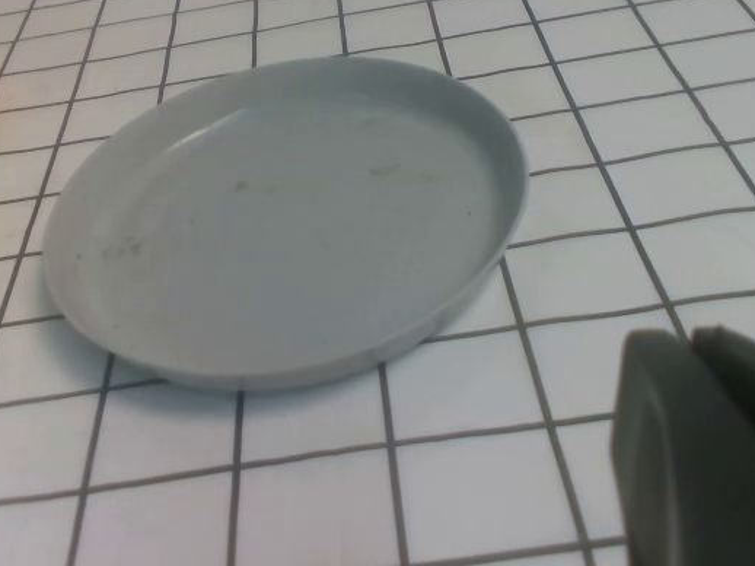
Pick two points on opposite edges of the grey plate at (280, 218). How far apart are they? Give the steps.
Physical span ≈ 18.7 cm
Opposite edges: (45, 281), (526, 170)
Span in pixels = √((526 - 45)² + (281 - 170)²) = 494 px
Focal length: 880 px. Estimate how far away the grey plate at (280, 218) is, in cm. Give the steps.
Depth = focal length · physical span / span in pixels = 880 · 18.7 / 494 = 33.3 cm
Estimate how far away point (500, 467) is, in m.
0.262
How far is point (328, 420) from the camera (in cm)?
28.4
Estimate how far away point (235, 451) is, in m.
0.281
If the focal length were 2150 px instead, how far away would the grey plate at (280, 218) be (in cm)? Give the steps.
Depth = focal length · physical span / span in pixels = 2150 · 18.7 / 494 = 81.4 cm
